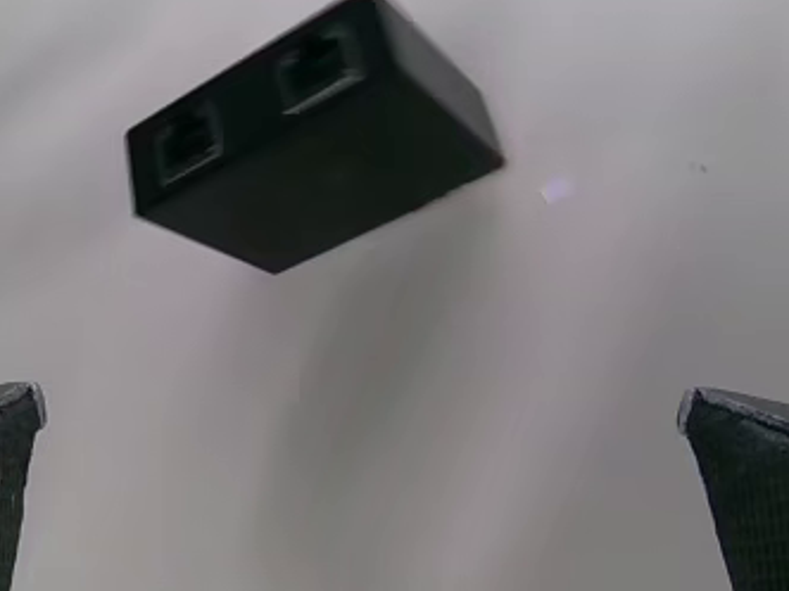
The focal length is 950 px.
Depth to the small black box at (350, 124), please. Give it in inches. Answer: 6.1 inches, roughly.
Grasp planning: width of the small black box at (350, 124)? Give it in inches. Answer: My estimate is 2.4 inches.
